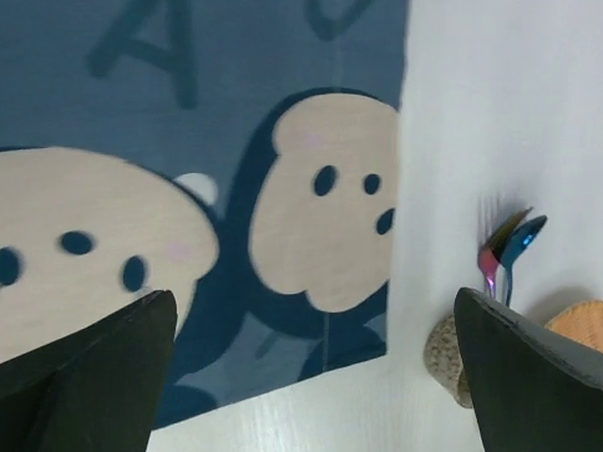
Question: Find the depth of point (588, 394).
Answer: 7.3 centimetres from the camera.

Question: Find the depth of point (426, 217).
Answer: 33.0 centimetres from the camera.

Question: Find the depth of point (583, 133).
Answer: 38.3 centimetres from the camera.

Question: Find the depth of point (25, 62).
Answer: 19.6 centimetres from the camera.

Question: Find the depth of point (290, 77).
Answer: 25.1 centimetres from the camera.

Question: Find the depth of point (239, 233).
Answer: 26.7 centimetres from the camera.

